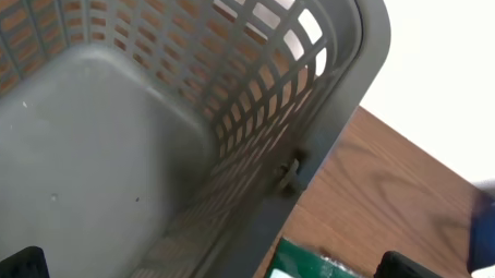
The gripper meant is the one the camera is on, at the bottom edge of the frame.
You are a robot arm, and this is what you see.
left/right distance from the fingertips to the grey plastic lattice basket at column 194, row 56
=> I'd say 2.0 centimetres left.
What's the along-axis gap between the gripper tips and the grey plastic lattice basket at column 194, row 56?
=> It's 32.0 centimetres.
